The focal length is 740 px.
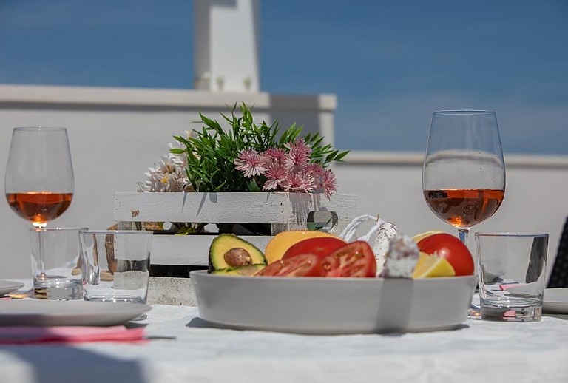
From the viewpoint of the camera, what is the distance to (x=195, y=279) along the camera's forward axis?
0.86 meters

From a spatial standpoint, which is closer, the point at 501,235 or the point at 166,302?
the point at 501,235

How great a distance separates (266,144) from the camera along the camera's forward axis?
122 centimetres

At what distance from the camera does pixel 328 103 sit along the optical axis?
446cm

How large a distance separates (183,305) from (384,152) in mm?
3886

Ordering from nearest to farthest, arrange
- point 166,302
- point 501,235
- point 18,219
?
point 501,235, point 166,302, point 18,219

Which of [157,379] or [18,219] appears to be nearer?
[157,379]

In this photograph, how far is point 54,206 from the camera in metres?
1.24

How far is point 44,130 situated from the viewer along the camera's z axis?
3.94ft

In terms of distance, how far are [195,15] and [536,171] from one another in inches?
100

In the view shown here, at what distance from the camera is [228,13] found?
485cm

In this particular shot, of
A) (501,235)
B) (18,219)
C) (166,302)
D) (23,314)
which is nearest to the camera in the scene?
(23,314)

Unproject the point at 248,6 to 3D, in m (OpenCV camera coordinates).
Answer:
(-0.24, -1.22, 4.91)

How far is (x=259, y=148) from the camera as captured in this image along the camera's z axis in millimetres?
1220

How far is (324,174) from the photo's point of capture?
120cm

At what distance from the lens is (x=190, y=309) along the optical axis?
3.54 feet

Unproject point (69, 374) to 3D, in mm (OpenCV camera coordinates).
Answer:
(-180, 153, 622)

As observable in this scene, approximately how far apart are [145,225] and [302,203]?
31 centimetres

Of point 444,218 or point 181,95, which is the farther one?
point 181,95

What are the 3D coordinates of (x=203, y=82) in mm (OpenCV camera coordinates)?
(-522, -703, 4789)

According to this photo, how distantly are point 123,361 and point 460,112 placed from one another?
0.67m

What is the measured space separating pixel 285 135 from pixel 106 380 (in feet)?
2.15

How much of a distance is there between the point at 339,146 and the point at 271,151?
13.2 feet
